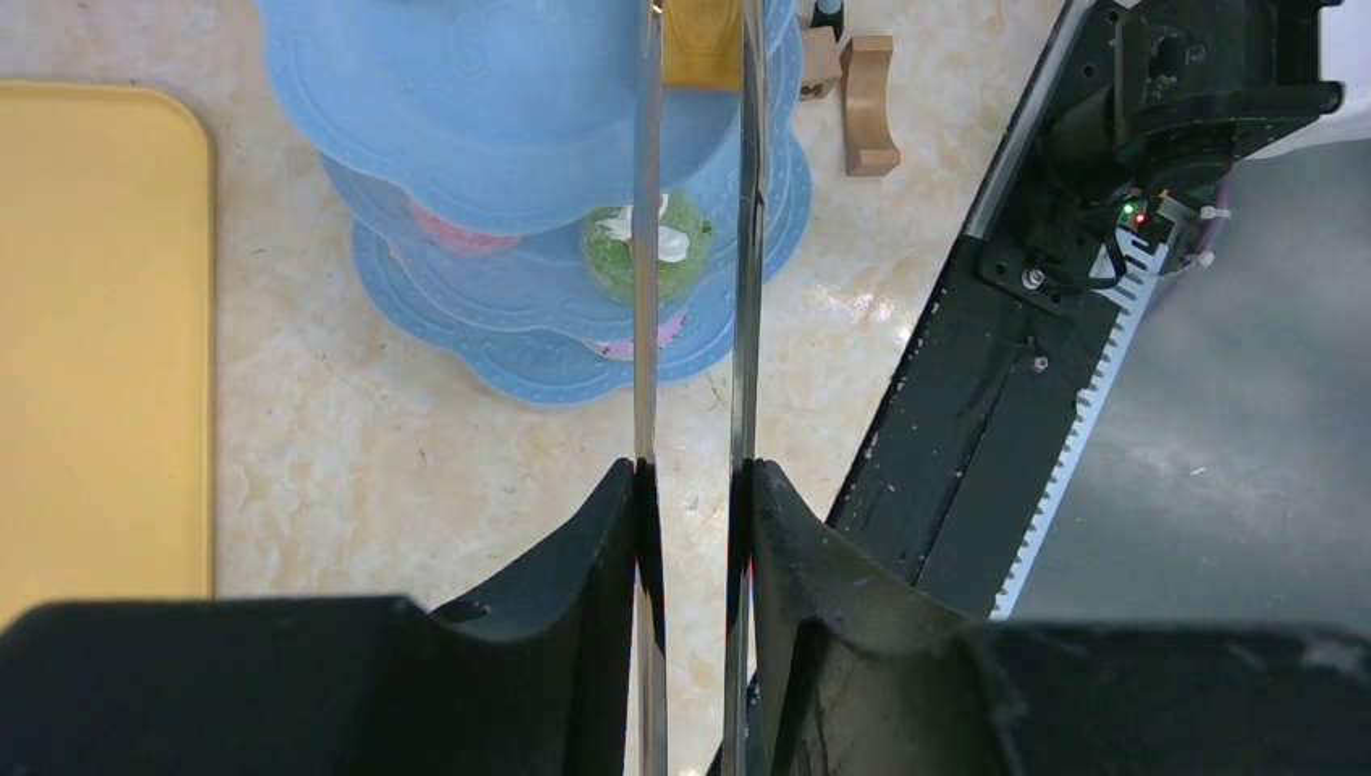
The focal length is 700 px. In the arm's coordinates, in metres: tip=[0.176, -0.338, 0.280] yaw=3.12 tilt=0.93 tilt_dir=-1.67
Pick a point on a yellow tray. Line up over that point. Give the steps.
Yellow tray: at (107, 160)
Where the gripper would land: (648, 445)
Gap right in the picture ≈ -0.293 m
Gap up in the picture ≈ 0.154 m
Picture right, in the arm's axes = (cos(yaw), sin(yaw)) = (cos(3.12), sin(3.12)) = (-1.000, 0.022)
Picture up, in the arm's axes = (-sin(yaw), cos(yaw)) = (-0.022, -1.000)
Move = gap right × picture right + gap up × picture up = -0.293 × (-1.000, 0.022) + 0.154 × (-0.022, -1.000) = (0.290, -0.160) m
Target = tip + move = (0.176, -0.338) + (0.290, -0.160) = (0.466, -0.498) m
Length of the move = √(0.290² + (-0.160)²) = 0.331 m
Already lined up (within 0.02 m)? 0.331 ≥ 0.02, so no
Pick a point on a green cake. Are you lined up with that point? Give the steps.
Green cake: at (607, 251)
Where the gripper would land: (648, 445)
Gap right in the picture ≈ -0.023 m
Gap up in the picture ≈ 0.083 m
Picture right, in the arm's axes = (cos(yaw), sin(yaw)) = (cos(3.12), sin(3.12)) = (-1.000, 0.022)
Picture up, in the arm's axes = (-sin(yaw), cos(yaw)) = (-0.022, -1.000)
Move = gap right × picture right + gap up × picture up = -0.023 × (-1.000, 0.022) + 0.083 × (-0.022, -1.000) = (0.021, -0.084) m
Target = tip + move = (0.176, -0.338) + (0.021, -0.084) = (0.197, -0.422) m
Length of the move = √(0.021² + (-0.084)²) = 0.087 m
Lined up (within 0.02 m)? 0.087 ≥ 0.02, so no
